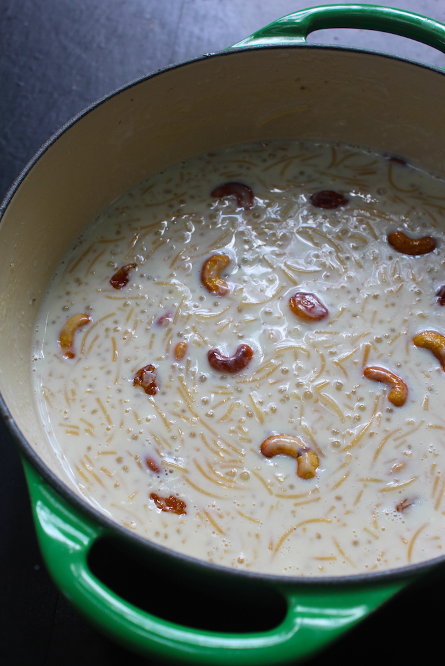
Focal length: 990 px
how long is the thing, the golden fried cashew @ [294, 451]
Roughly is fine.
24 millimetres.
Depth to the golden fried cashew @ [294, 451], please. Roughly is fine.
411 millimetres.
